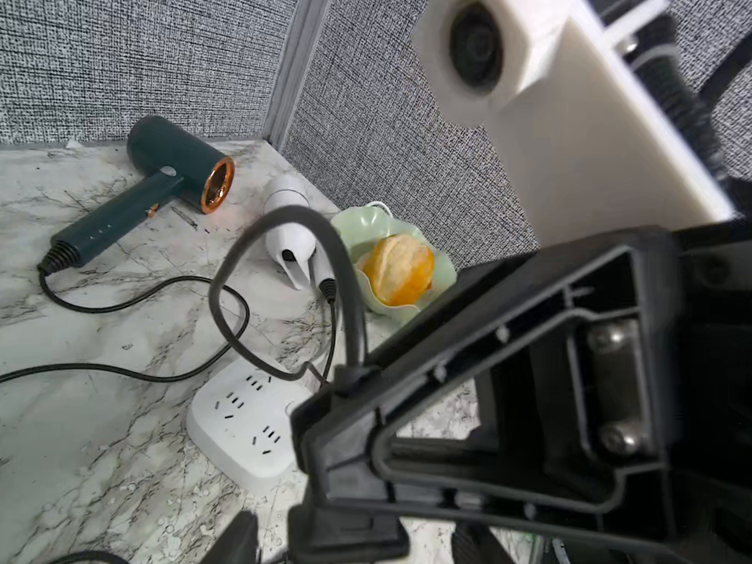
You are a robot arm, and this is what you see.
What's the range from the camera to the white square power strip? Report lengths in inches. Tell me briefly. Measured from the camera, the white square power strip is 12.2 inches away.
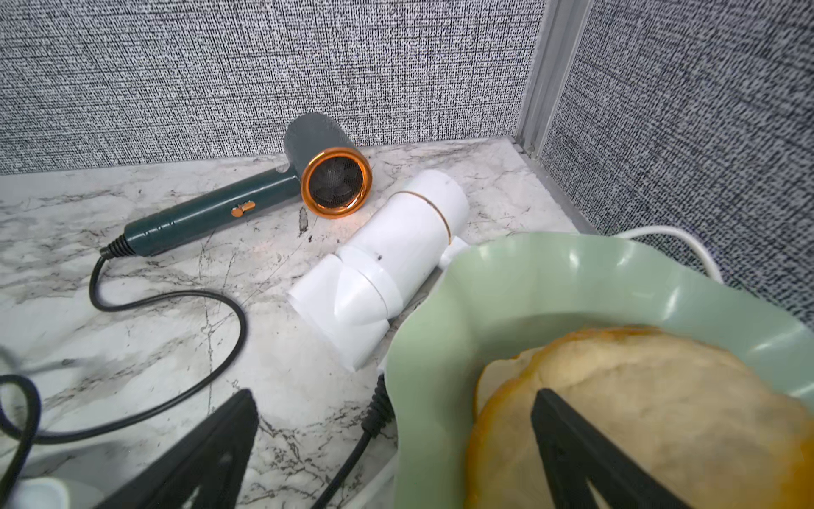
What's the range from the camera to the green blow dryer? Report lengths in inches. Tell me briefly. Measured from the camera, the green blow dryer is 11.8 inches away.
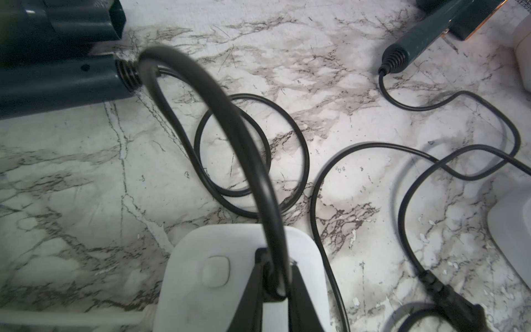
What's the range from the camera to the black plug seen at (465, 315)? Report lengths in inches. Tell me briefly. Measured from the camera, the black plug seen at (465, 315) is 5.1 inches away.
